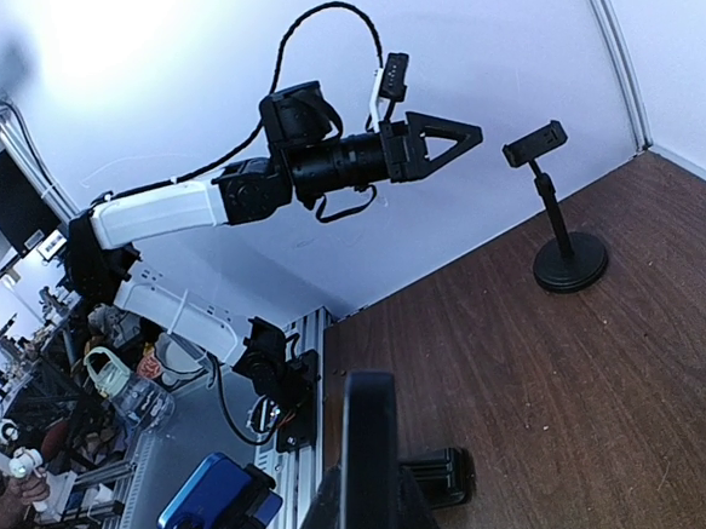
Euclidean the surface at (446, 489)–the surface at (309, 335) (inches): 17
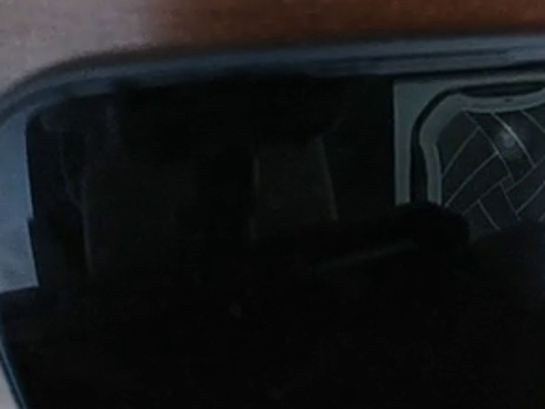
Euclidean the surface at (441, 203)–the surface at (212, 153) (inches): 1
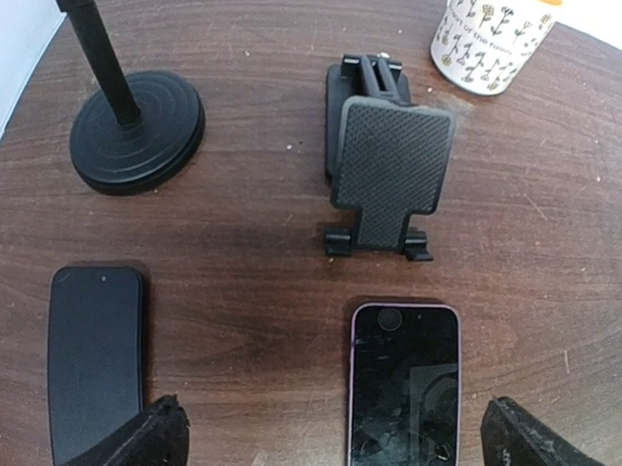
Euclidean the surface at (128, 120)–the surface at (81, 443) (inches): 9
